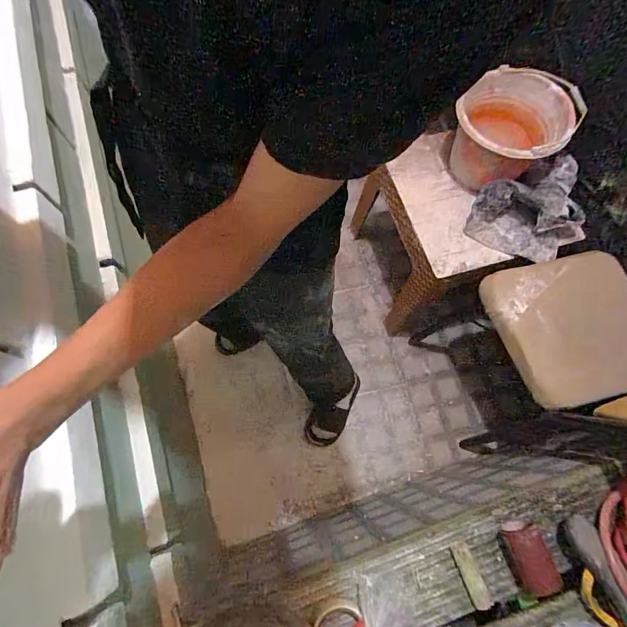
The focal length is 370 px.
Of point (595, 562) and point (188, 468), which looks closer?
point (595, 562)

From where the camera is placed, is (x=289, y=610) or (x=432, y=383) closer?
(x=289, y=610)

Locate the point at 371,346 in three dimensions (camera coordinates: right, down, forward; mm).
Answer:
(209, 125, 1358)

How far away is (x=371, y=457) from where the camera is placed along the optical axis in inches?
48.10

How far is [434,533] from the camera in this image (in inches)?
27.32

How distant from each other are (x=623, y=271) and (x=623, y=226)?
0.11 metres

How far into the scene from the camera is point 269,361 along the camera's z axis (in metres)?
1.30

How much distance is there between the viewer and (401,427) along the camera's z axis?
1263 millimetres

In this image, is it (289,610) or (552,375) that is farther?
(552,375)

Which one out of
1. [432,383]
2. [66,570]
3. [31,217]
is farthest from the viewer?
[432,383]

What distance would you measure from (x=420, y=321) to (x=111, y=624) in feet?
3.57

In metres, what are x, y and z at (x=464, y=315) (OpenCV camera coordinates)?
(0.452, 0.012, 1.128)

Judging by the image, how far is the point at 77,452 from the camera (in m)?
0.47

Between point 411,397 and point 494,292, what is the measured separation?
1.676 ft

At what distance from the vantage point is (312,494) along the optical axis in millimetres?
1161

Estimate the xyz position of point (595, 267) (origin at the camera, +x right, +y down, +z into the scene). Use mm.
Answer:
(729, -115, 990)

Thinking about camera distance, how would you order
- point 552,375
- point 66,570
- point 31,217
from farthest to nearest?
point 552,375 > point 31,217 > point 66,570

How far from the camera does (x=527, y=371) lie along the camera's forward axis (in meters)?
0.91

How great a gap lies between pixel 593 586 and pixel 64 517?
83.4 centimetres

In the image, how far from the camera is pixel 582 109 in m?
0.89

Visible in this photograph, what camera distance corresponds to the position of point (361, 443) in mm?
1243

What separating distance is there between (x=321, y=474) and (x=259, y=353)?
1.492 ft

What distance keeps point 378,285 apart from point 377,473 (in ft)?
2.21
